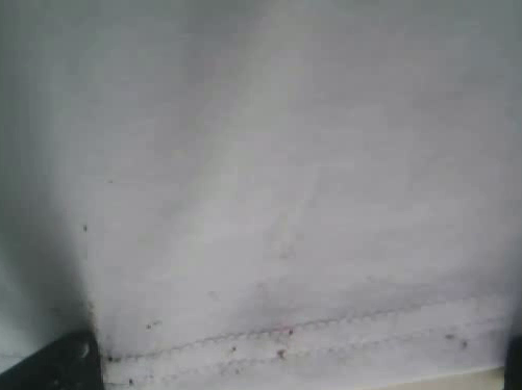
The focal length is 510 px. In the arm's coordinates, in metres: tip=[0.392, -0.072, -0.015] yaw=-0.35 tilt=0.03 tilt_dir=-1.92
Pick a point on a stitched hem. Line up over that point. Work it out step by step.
Stitched hem: at (305, 338)
Going straight down, the gripper lands at: (300, 350)
Gap right in the image: about 0.001 m
Gap up in the image: about 0.003 m
Image right, in the arm's axes = (cos(yaw), sin(yaw)) = (cos(-0.35), sin(-0.35)) = (0.939, -0.343)
Image up, in the arm's axes = (-sin(yaw), cos(yaw)) = (0.343, 0.939)
Move = gap right * image right + gap up * image up = 0.001 * (0.939, -0.343) + 0.003 * (0.343, 0.939) = (0.002, 0.002) m
New position = tip + move = (0.392, -0.072) + (0.002, 0.002) = (0.394, -0.070) m
Length of the move = sqrt(0.002^2 + 0.002^2) = 0.003 m
Lined up before moving (within 0.02 m)? 0.003 < 0.02, so yes
